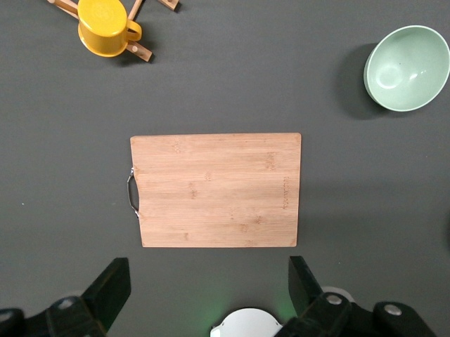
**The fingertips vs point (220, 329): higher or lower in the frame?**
Higher

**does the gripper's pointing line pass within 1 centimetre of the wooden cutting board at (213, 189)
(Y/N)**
N

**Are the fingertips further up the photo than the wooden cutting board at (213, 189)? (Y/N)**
N

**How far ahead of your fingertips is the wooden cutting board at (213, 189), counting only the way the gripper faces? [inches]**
About 15.3 inches

